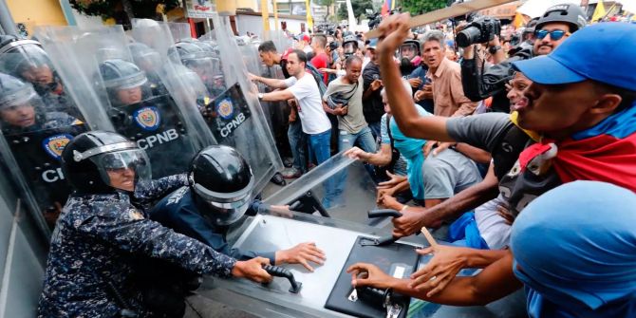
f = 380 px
Is the camera at x=478, y=31 small enough across to fit a 0.84 feet opening? (yes/no) -> Yes
Give your best guess for how wide the photographer at x=502, y=68 is. -> 1.5 feet
Estimate how far from the lens the riot police officer at x=223, y=206 is. -> 4.2 feet
How much does the black riot helmet at x=103, y=163 measure along its longest side? -> 0.9 feet
Guess the length of the backpack. -> 1.5 feet
